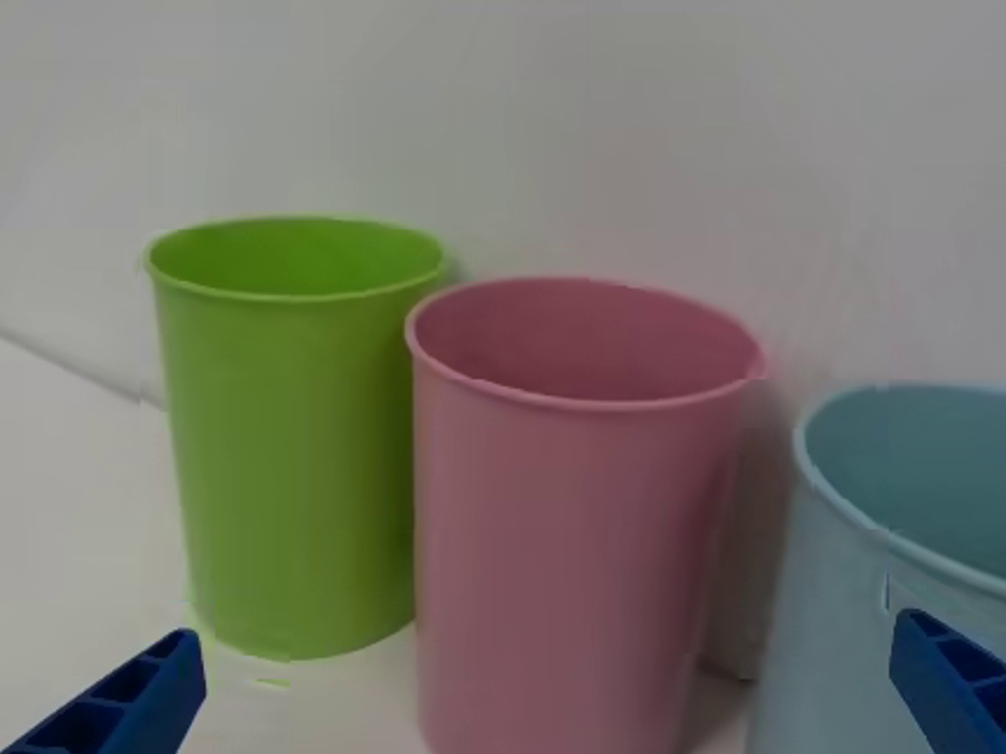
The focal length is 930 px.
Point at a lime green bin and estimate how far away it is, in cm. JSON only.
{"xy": [298, 427], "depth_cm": 46.9}
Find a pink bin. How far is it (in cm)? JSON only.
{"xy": [579, 544], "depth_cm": 38.0}
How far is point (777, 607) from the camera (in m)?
0.350
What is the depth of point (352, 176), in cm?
58.7
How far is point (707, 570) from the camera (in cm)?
42.8
